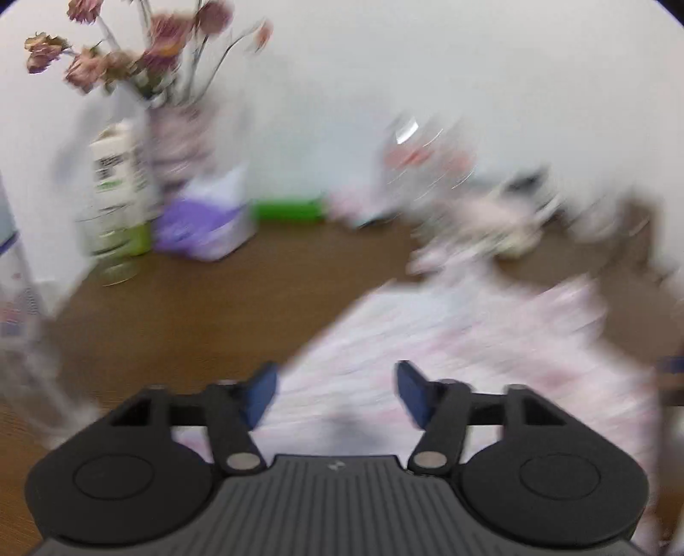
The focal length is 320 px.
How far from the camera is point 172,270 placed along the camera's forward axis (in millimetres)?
336

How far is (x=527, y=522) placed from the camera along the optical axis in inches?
1.40

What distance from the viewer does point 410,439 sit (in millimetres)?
190

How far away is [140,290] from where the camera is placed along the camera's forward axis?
29.8 centimetres

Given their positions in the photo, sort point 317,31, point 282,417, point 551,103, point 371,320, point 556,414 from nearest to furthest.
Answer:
point 556,414
point 282,417
point 371,320
point 317,31
point 551,103

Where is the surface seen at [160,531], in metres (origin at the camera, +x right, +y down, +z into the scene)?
(-0.029, 0.039, 0.034)

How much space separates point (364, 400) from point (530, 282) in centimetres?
35.7

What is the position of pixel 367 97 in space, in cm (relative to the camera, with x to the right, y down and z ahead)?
(5.4, -35.5, 52.1)

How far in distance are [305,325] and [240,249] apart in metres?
0.169

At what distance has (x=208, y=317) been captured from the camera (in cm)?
27.9

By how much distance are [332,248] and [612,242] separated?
1025 millimetres

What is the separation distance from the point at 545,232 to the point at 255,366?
784 millimetres

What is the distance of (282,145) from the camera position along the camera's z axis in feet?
1.776

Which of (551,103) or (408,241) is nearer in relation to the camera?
(408,241)

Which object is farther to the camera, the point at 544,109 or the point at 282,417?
the point at 544,109

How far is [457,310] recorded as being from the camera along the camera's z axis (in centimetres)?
33.0

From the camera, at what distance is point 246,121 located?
0.501 m

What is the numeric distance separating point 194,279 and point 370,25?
0.536m

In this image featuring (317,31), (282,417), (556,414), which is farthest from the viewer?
(317,31)

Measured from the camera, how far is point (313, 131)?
0.538 m

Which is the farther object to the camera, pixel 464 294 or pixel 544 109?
pixel 544 109

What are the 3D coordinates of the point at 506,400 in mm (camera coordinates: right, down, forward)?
(51, 34, 84)

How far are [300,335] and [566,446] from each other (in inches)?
9.43
